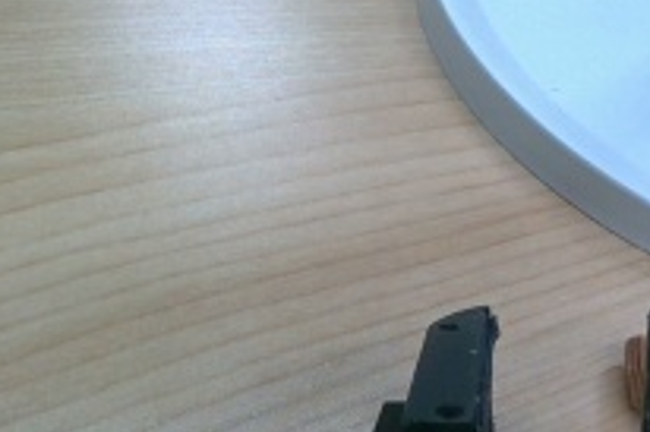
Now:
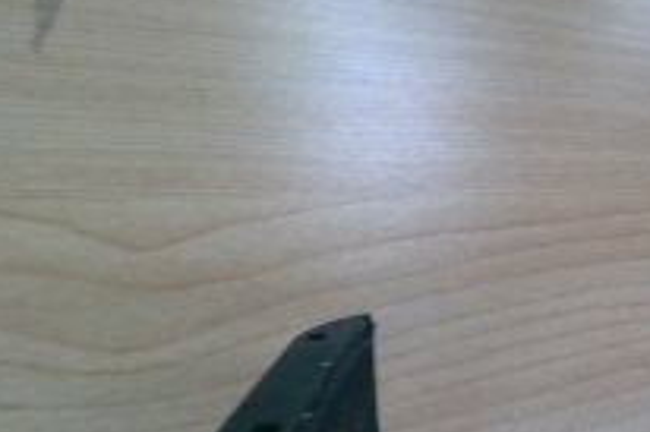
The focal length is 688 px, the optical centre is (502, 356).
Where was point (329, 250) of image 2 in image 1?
out of view
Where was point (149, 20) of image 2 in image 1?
out of view
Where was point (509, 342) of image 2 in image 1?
out of view
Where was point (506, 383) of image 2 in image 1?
out of view
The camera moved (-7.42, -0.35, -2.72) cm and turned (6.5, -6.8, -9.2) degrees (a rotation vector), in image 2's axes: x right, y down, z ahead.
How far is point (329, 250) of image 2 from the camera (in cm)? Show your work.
In image 1: out of view, so can't triangulate
Depth ≈ 14.7 cm
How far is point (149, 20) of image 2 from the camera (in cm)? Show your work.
In image 1: out of view, so can't triangulate
Depth ≈ 17.8 cm
